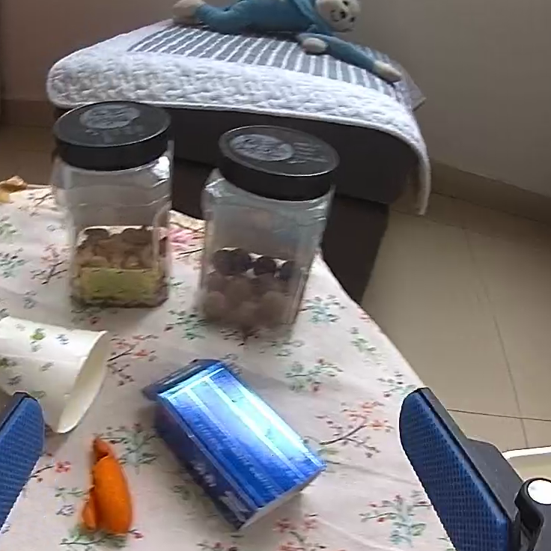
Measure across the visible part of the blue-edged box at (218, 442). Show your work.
Physical size: about 6.9 cm
Endpoints: (186, 468), (267, 404)
Size in the image = sqrt((267 - 186)^2 + (468 - 404)^2) = 103 px
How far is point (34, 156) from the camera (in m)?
1.176
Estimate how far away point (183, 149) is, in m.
0.641
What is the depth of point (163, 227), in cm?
37.9
